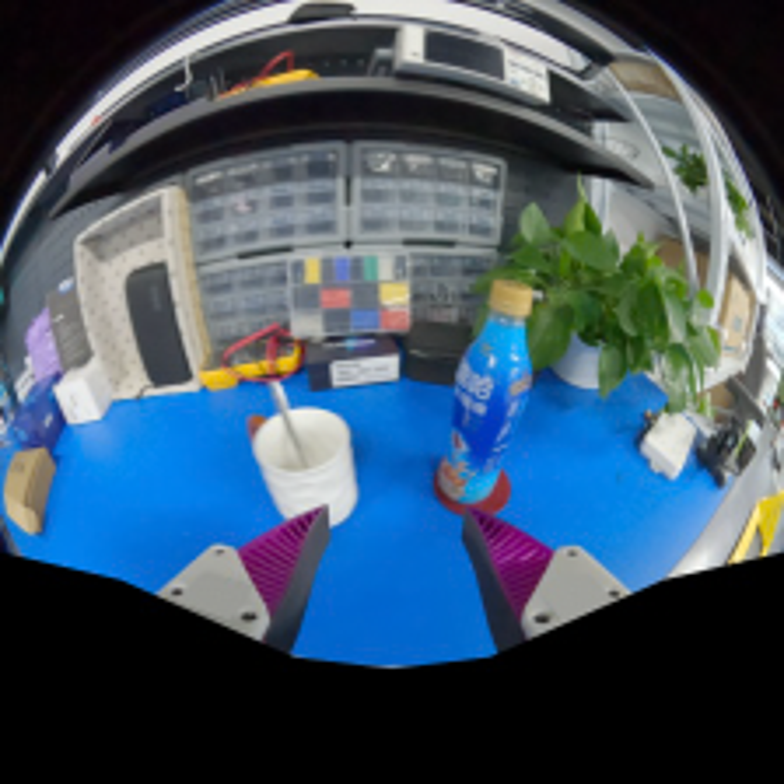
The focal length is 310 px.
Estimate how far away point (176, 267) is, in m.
0.342
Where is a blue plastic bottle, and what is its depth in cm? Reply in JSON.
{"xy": [495, 376], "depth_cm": 20.0}
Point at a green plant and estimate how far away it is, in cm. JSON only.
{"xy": [642, 313], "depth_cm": 27.4}
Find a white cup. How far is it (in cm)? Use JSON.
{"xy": [330, 477], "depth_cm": 23.6}
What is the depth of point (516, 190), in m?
0.582
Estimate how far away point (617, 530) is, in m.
0.258
